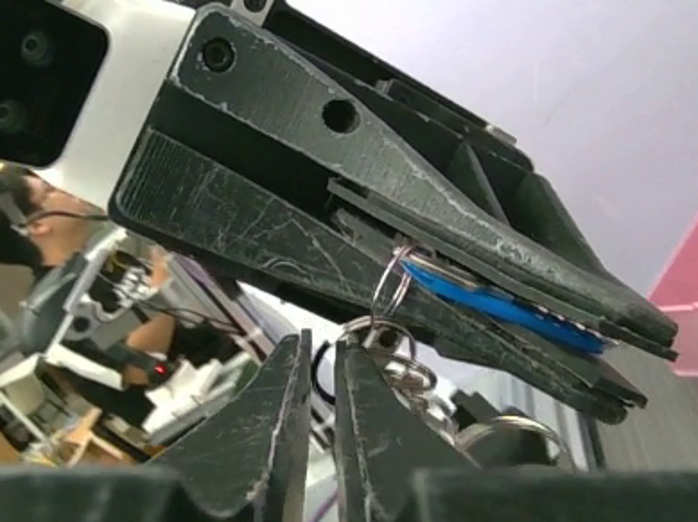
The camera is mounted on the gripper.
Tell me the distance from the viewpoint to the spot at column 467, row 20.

Roughly 68.4 cm

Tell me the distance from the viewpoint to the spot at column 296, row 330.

Roughly 85.4 cm

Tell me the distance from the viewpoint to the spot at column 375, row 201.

Roughly 15.9 cm

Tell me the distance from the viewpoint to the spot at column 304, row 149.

Roughly 16.5 cm

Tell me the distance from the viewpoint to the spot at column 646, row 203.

Roughly 72.4 cm

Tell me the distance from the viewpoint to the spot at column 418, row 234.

Roughly 15.2 cm

